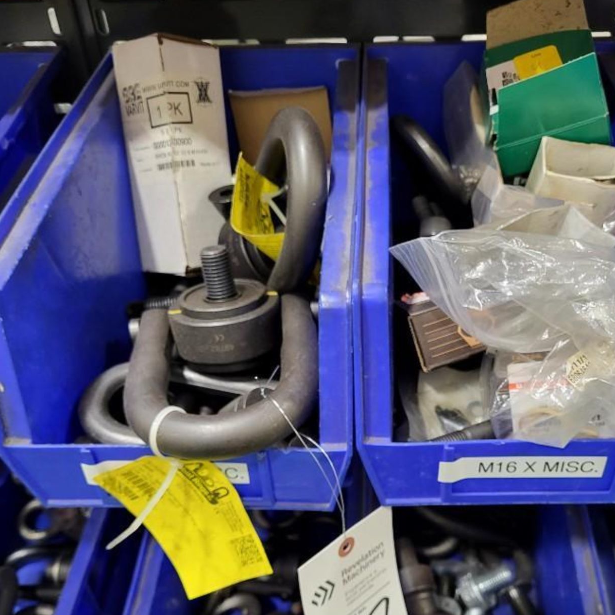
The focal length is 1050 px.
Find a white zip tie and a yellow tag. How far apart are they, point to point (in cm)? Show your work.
White zip tie: pixel (162, 485), depth ≈ 66.0 cm
Yellow tag: pixel (193, 522), depth ≈ 68.3 cm
Offset in the image plane ≈ 3.0 cm
Depth offset = 68.3 − 66.0 = 2.3 cm
Total distance = √(offset in the image plane² + depth offset²) = √(3.0² + 2.3²) = 3.8 cm
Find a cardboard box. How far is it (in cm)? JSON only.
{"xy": [172, 146], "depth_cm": 80.2}
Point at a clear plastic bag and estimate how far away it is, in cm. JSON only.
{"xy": [553, 324], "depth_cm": 65.1}
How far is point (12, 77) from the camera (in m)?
0.855
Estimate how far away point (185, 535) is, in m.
0.688
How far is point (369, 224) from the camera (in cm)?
66.1
